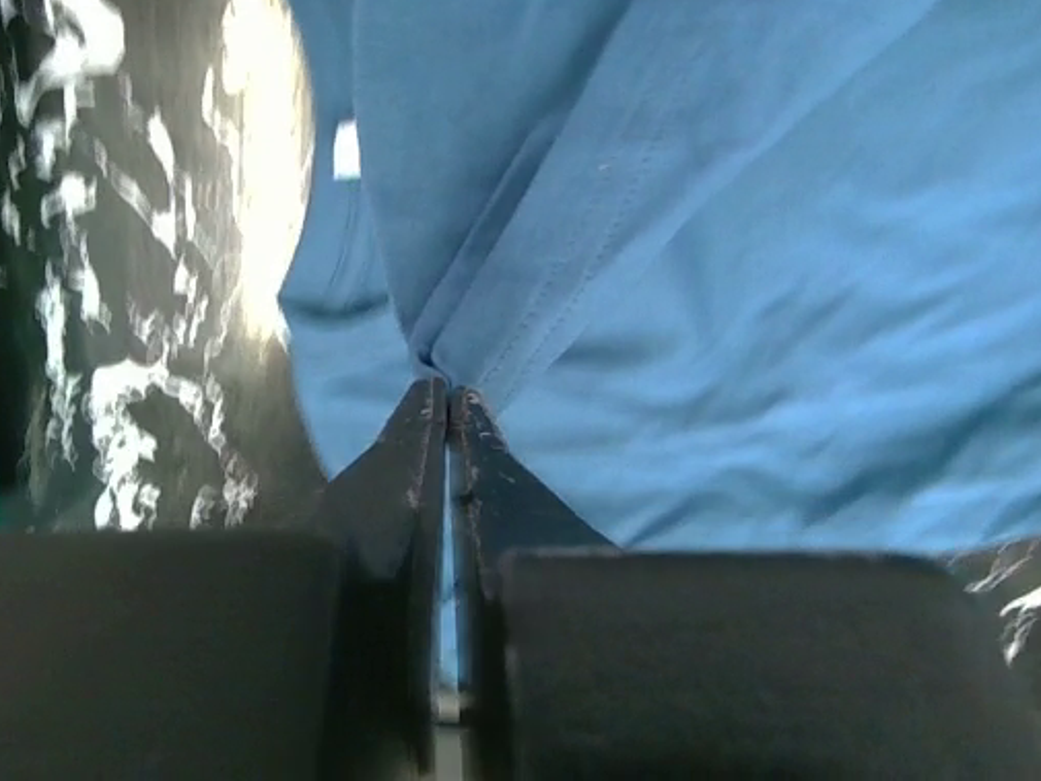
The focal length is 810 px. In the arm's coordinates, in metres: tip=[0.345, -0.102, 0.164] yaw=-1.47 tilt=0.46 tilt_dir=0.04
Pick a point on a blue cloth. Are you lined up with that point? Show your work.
Blue cloth: at (728, 85)
Where the gripper would land: (445, 195)
Offset right in the picture ≈ 0.087 m
Offset up in the picture ≈ 0.039 m
Picture right, in the arm's axes = (cos(yaw), sin(yaw)) = (cos(-1.47), sin(-1.47)) = (0.101, -0.995)
Picture up, in the arm's axes = (-sin(yaw), cos(yaw)) = (0.995, 0.101)
Move = offset right × picture right + offset up × picture up = 0.087 × (0.101, -0.995) + 0.039 × (0.995, 0.101) = (0.048, -0.083) m
Target = tip + move = (0.345, -0.102) + (0.048, -0.083) = (0.393, -0.185) m
Distance to move = √(0.048² + (-0.083)²) = 0.096 m
Lined up (within 0.02 m)? 0.096 ≥ 0.02, so no
